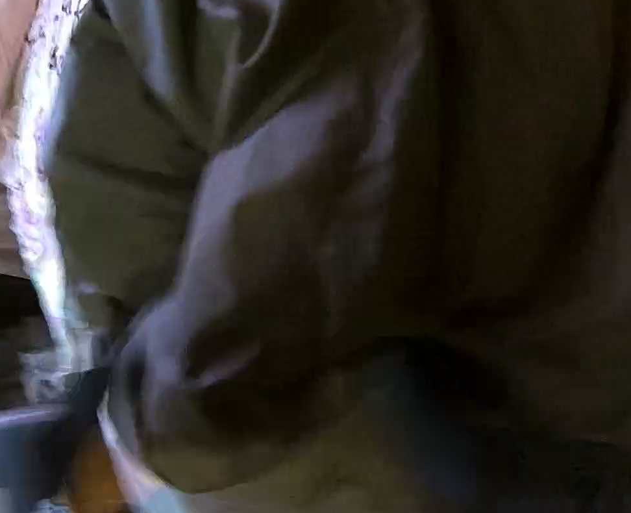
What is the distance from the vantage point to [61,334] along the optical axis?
605 mm

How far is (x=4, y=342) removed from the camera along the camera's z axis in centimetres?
129.6

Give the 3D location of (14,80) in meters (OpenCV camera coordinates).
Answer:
(-0.712, -0.424, 0.684)

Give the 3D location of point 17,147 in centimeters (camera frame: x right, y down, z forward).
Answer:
(-65.2, -23.7, 67.6)

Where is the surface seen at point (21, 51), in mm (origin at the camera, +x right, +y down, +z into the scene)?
(-662, -474, 640)

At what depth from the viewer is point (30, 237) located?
673 millimetres

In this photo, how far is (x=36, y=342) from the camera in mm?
1507

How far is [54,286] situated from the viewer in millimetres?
591

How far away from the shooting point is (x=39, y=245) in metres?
0.632

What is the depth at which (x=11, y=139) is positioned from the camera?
2.368 feet

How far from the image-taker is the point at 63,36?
46.3 cm

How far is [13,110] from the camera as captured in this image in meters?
0.689
